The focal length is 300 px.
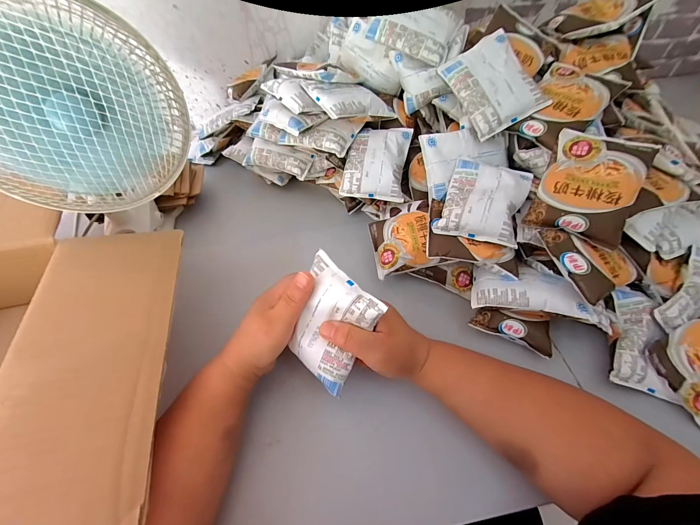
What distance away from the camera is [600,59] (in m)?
0.412

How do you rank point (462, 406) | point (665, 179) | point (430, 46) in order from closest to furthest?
1. point (462, 406)
2. point (665, 179)
3. point (430, 46)

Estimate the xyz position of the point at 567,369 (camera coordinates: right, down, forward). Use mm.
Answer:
(262, 129, 359)

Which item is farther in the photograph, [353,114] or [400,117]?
[400,117]

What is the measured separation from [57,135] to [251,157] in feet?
0.891

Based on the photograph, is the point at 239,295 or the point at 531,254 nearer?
the point at 531,254

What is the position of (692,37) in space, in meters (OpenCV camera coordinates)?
(0.914, -0.600, 0.797)

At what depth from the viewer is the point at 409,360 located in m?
0.292

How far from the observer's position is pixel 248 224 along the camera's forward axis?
1.621ft

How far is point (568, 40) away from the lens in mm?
434

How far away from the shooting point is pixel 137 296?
12.35 inches

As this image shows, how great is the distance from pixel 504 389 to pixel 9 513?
0.392m

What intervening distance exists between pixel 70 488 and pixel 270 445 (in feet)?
0.510

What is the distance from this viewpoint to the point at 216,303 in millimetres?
436

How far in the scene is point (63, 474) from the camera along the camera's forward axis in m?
0.218

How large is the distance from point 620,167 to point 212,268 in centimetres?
53.2

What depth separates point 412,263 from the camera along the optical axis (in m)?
0.404

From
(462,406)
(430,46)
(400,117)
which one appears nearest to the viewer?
(462,406)

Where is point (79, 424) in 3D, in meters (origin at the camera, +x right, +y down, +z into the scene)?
(-0.213, 0.128, 0.235)

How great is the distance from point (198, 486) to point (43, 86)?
1.226 ft

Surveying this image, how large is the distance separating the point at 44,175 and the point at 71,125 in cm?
6.0

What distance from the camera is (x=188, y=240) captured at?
463 mm
